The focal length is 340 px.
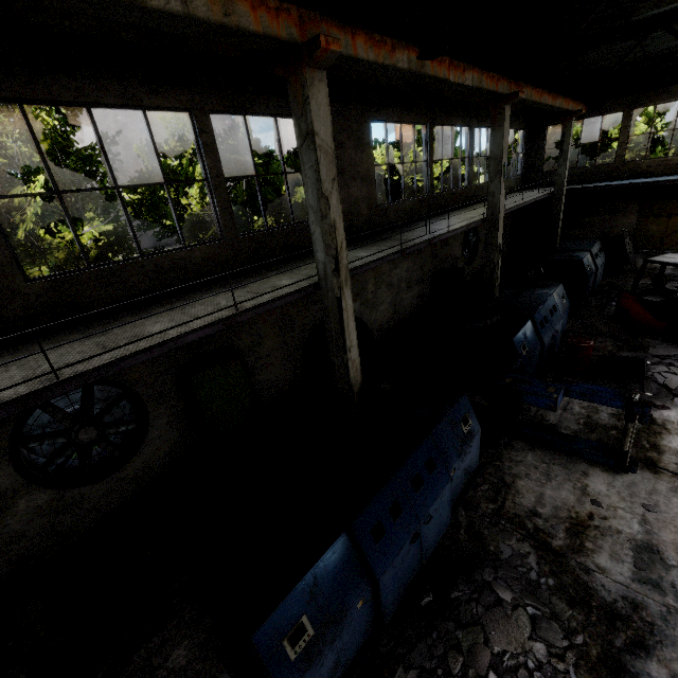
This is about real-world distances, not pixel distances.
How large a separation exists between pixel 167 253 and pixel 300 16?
15.6 feet

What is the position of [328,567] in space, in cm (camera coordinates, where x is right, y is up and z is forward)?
(-12, -276, 411)

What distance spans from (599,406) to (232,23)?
34.5 ft

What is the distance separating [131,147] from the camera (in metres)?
62.9

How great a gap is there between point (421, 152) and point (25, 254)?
2316 centimetres

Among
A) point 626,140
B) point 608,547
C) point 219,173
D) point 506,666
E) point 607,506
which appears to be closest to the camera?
point 506,666

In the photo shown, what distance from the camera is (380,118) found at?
11.2m

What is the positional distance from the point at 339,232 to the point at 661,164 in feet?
73.6

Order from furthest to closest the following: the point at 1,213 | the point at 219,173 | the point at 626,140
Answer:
the point at 626,140, the point at 1,213, the point at 219,173

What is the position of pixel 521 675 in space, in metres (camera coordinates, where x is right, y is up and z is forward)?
(2.20, -4.05, 4.08)

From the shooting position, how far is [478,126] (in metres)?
16.6

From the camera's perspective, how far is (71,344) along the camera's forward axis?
532 centimetres

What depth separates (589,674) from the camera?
4.12 meters

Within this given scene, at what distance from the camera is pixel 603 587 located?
4922 millimetres

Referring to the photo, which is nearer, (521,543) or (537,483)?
(521,543)

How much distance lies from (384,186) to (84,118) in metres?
71.7

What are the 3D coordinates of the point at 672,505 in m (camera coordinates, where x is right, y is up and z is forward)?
(5.79, -2.90, 5.89)

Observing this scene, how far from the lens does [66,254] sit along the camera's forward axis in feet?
35.8

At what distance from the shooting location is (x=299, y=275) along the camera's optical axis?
25.2 ft

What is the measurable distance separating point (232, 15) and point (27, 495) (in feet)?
27.4

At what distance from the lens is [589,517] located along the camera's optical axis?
5.89 metres

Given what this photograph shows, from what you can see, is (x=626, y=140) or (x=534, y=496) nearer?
(x=534, y=496)

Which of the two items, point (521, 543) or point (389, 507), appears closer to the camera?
point (389, 507)
